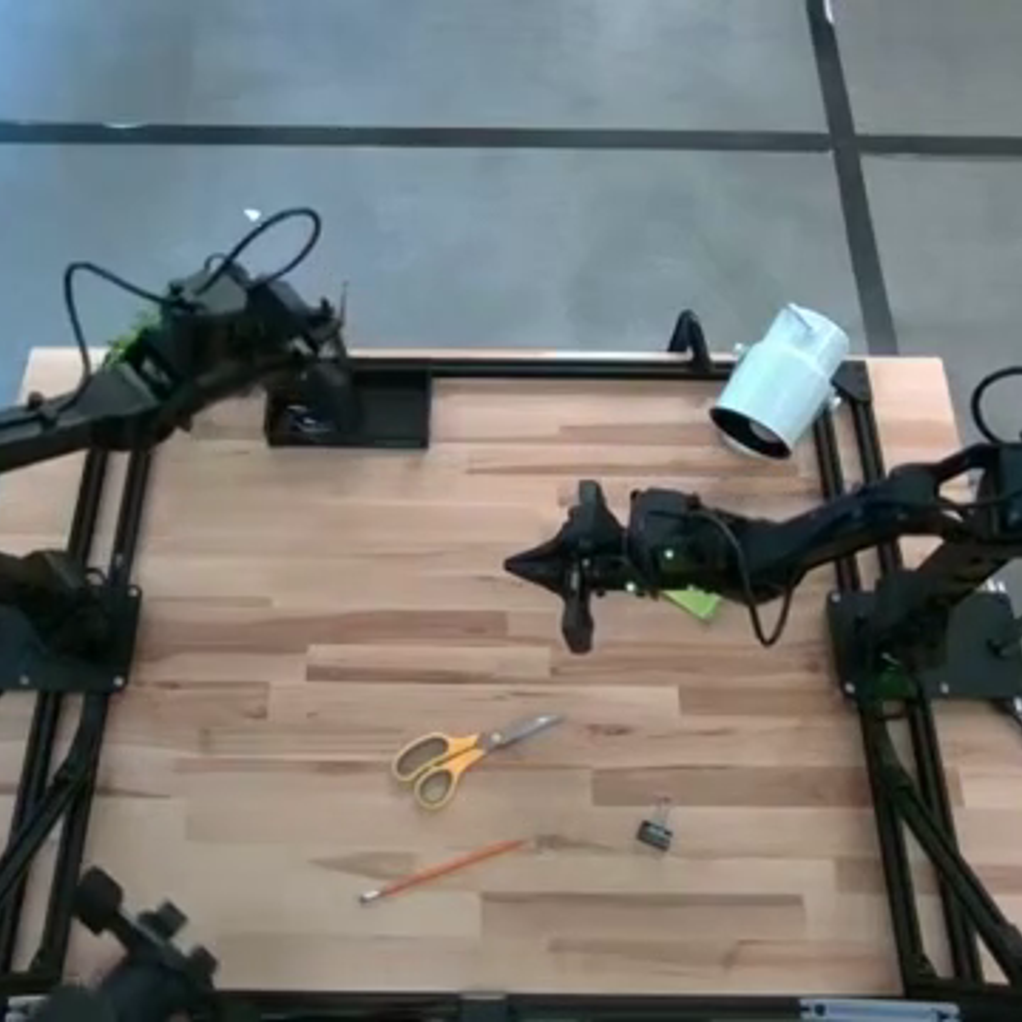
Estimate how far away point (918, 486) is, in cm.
70.9
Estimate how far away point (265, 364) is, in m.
0.903
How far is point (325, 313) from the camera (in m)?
0.979
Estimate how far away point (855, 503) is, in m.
0.755
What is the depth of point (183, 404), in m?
0.825
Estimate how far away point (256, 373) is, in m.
0.899
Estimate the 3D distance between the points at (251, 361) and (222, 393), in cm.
4.1
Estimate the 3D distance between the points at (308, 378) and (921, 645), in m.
0.668
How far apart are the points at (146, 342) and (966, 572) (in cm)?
76.0
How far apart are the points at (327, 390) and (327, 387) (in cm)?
0.3
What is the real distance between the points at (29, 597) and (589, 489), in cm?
56.6
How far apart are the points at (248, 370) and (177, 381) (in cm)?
8.7
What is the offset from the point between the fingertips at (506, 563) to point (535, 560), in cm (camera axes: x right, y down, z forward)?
3.0, -0.4, -1.0
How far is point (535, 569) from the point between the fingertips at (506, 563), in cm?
4.1
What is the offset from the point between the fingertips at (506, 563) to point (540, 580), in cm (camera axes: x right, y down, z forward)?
3.5, 1.7, -1.4
